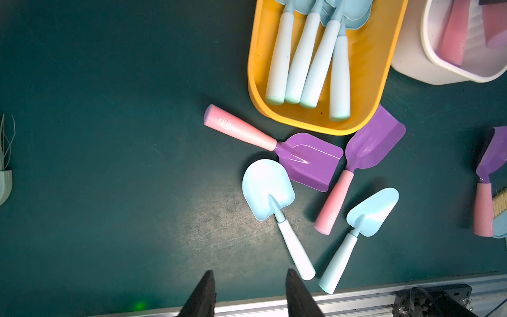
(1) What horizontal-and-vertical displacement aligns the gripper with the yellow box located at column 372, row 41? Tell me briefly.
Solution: Approximately 155 millimeters to the right and 120 millimeters up.
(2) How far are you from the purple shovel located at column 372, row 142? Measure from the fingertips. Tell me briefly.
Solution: 293 millimeters away.
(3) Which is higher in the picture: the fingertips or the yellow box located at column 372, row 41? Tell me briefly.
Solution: In the picture, the yellow box located at column 372, row 41 appears higher than the fingertips.
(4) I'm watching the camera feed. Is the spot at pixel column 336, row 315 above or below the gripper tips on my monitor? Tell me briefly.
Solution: In the photo, the spot at pixel column 336, row 315 is below the gripper tips.
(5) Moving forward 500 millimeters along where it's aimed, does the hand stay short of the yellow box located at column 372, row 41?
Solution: Nope
